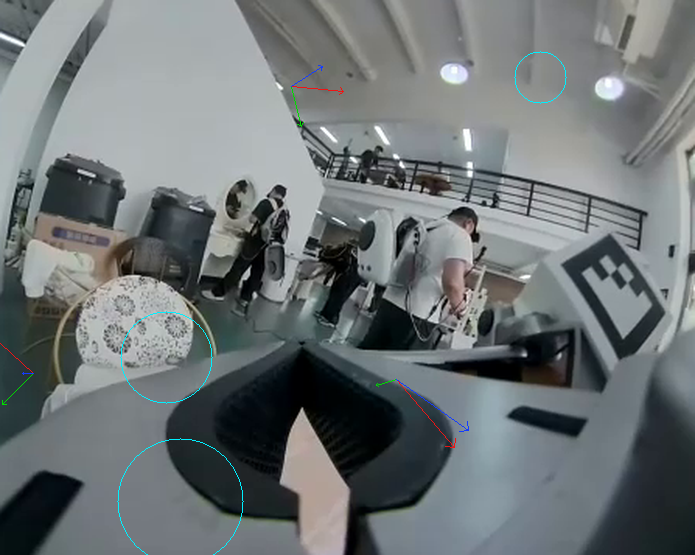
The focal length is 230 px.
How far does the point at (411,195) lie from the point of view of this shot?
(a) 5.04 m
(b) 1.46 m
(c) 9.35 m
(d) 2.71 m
a
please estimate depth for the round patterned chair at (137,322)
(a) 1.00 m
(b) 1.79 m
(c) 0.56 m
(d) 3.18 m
c
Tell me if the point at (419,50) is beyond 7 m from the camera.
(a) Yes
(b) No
b
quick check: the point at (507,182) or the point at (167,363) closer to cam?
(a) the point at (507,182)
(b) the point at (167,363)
b
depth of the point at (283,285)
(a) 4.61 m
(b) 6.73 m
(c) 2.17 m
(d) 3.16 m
d
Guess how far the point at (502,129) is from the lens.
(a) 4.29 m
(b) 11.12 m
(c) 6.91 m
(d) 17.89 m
a
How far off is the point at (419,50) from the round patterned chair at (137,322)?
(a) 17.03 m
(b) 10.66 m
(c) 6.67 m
c
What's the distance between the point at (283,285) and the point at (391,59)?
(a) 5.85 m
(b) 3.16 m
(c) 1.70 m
a
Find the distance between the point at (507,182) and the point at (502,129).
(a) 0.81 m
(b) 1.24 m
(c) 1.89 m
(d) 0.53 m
b
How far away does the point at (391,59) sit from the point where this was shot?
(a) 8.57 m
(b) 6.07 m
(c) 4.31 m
c
